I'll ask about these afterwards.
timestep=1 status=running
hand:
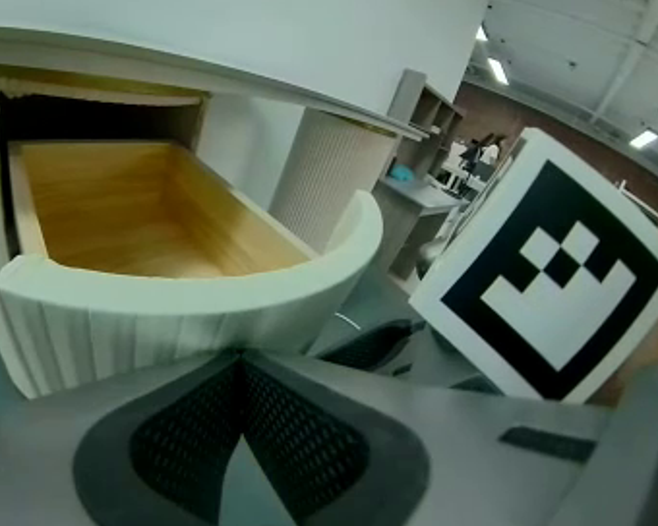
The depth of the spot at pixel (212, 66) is 17.9 centimetres.
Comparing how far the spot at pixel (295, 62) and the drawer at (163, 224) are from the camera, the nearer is the drawer at (163, 224).
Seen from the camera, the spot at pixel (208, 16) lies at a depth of 57.5 centimetres.
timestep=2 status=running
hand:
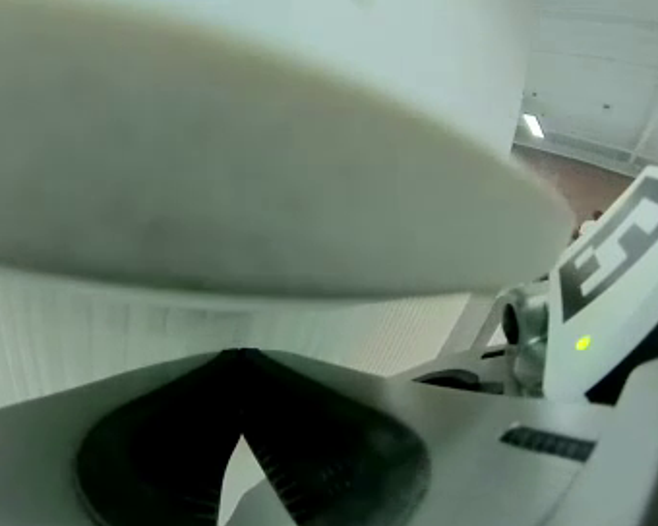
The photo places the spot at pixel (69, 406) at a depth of 5.1 centimetres.
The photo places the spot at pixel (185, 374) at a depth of 8.0 centimetres.
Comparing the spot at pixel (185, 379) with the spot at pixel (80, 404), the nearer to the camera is the spot at pixel (80, 404).
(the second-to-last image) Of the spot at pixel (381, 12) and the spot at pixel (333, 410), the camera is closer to the spot at pixel (333, 410).
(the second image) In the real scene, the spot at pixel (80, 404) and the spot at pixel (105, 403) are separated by 0.6 centimetres, point to point.
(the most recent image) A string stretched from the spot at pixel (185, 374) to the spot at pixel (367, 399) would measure 5.2 centimetres.
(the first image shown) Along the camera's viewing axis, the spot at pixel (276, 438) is 9.4 centimetres out.
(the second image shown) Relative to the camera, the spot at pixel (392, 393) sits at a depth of 7.8 centimetres.
